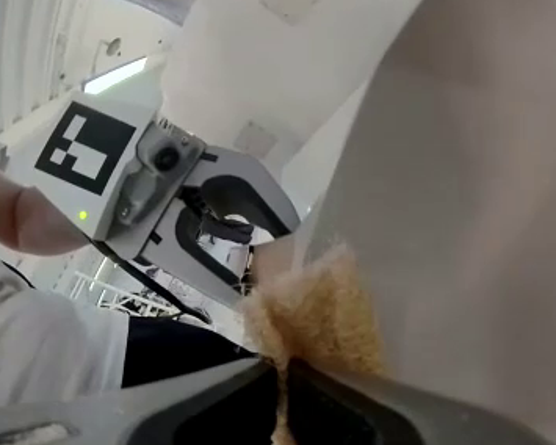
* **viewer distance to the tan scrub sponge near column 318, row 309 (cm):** 11.0
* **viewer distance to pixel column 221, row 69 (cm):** 30.3
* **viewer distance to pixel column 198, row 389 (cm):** 6.8
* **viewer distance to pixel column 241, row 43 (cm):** 27.6
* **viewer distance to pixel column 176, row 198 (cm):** 16.8
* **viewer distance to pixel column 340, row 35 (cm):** 25.5
